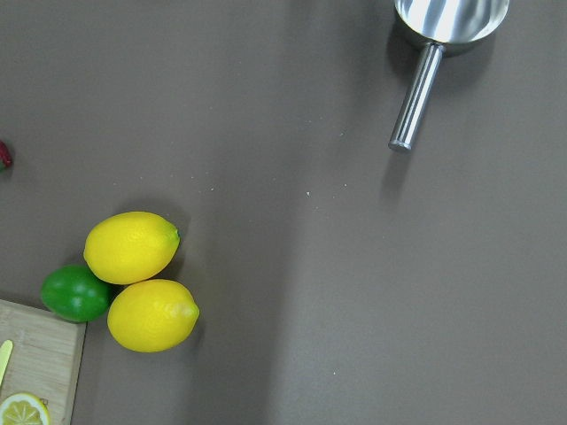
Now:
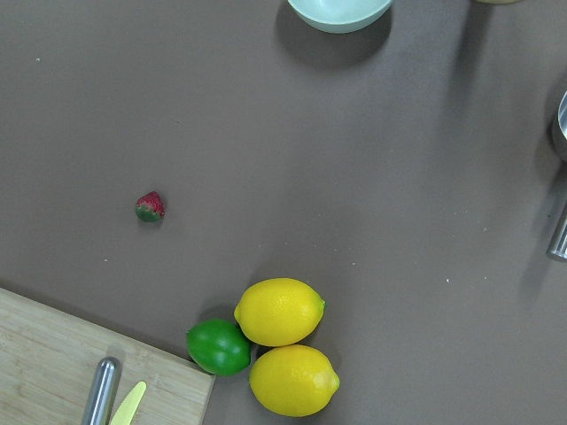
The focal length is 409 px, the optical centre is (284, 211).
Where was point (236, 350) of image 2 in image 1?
[91, 293]
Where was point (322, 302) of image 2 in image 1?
[174, 231]
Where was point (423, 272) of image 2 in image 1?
[282, 188]
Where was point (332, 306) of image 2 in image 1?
[195, 236]
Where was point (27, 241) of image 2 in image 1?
out of view
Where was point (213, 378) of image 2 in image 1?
[81, 327]
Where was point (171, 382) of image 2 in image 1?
[37, 336]
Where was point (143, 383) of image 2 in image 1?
[9, 342]
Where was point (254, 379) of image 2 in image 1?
[110, 319]
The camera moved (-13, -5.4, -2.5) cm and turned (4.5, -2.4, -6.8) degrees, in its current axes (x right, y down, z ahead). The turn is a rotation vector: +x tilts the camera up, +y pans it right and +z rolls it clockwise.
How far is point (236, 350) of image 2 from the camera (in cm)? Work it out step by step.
In image 1: (91, 293)
Lens distortion: small
With the camera's turn undone = (91, 293) rotated by (-4.5, 2.4, 6.8) degrees = (98, 302)
Parallax in x = 98 - 236 = -138 px
Pixels from centre = 98 - 284 = -186 px
Depth = (focal length · move right - pixels from centre · move ahead) / parallax = (409 · (-13) - (-186) · (-2.5)) / (-138) = (-5317 - 465) / (-138) = -5782 / (-138) = 41.9 cm
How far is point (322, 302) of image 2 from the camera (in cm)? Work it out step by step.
In image 1: (174, 231)
Lens distortion: small
With the camera's turn undone = (174, 231) rotated by (-4.5, 2.4, 6.8) degrees = (188, 251)
Parallax in x = 188 - 322 = -134 px
Pixels from centre = 188 - 284 = -96 px
Depth = (focal length · move right - pixels from centre · move ahead) / parallax = (409 · (-13) - (-96) · (-2.5)) / (-134) = (-5317 - 240) / (-134) = -5557 / (-134) = 41.5 cm
